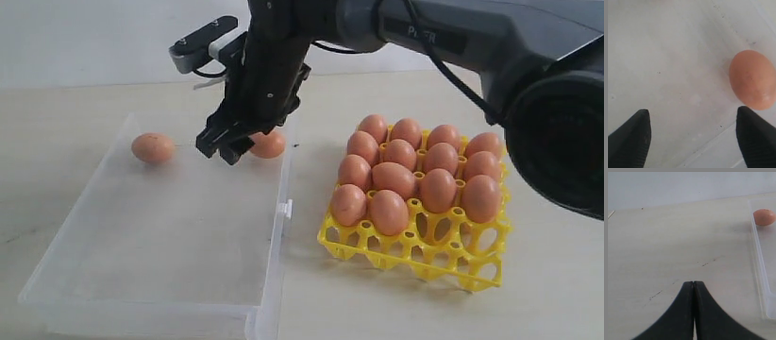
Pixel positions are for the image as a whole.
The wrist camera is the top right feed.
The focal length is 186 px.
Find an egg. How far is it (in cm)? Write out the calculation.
Location: (754, 79)
Endpoints: (744, 51), (764, 109)
Apparent span = sqrt((764 - 744)^2 + (109 - 51)^2) = 61 px
True span: about 5.7 cm
Depth = focal length * true span / apparent span = 186 * 5.7 / 61 = 17.4 cm
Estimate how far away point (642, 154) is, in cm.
10.2
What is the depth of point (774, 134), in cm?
8.3
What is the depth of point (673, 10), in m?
0.218
